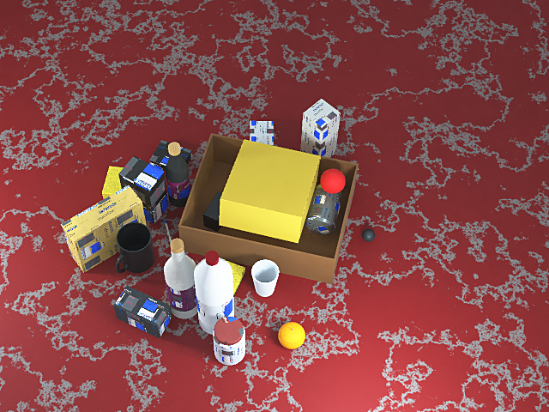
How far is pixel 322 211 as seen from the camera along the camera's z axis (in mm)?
2391

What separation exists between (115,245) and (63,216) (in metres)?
0.190

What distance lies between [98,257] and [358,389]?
0.730 meters

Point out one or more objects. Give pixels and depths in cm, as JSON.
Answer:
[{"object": "jar", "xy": [322, 211], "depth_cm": 239.1}]

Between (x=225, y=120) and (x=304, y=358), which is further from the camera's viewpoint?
(x=225, y=120)

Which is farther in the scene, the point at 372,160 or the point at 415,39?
the point at 415,39

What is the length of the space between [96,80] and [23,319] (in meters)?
0.778

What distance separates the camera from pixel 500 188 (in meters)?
2.541

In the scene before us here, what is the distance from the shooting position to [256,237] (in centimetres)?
243.8

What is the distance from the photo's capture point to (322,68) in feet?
9.061

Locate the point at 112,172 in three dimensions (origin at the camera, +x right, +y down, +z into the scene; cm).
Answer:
(-43.4, -8.9, 250.0)

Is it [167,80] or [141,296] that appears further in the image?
[167,80]

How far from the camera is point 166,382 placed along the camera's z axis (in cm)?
221.9

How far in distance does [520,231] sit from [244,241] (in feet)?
2.448

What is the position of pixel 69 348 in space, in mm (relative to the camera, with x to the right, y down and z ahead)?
(-499, 347, 2260)

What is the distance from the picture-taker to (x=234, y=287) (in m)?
2.331

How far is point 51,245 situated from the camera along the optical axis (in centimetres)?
241.5

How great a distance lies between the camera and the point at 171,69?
9.017 ft
